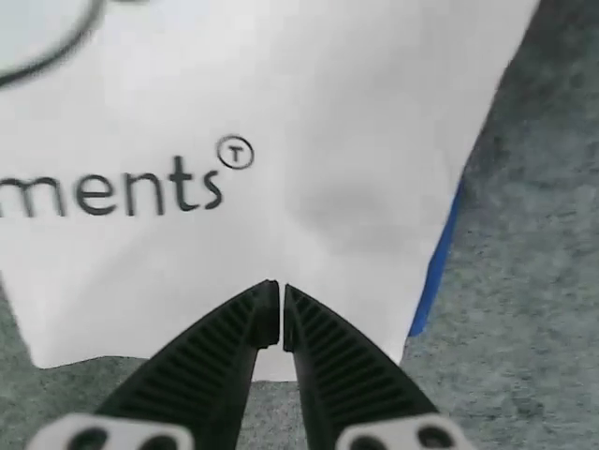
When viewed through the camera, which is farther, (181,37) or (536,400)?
(536,400)

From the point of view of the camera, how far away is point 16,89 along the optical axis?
113 mm

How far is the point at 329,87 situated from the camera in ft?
0.361

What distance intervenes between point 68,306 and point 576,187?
196mm

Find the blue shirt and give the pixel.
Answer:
[437,262]

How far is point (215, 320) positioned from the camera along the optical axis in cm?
11.0

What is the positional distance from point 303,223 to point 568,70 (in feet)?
0.347

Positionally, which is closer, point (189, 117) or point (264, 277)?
point (189, 117)

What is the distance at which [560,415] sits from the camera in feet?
0.722

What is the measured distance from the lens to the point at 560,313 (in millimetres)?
192

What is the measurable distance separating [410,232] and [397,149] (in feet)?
0.085

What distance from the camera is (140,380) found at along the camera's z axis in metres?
0.089

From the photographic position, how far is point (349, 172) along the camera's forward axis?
12.1cm

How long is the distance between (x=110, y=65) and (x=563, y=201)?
166 mm

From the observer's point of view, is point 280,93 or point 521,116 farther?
point 521,116

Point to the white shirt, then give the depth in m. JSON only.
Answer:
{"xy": [281, 122], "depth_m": 0.117}

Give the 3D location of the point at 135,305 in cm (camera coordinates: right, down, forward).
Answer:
(-6.3, 2.9, 15.2)

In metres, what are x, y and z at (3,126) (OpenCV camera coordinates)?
(-0.086, -0.028, 0.118)

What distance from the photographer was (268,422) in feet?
0.749
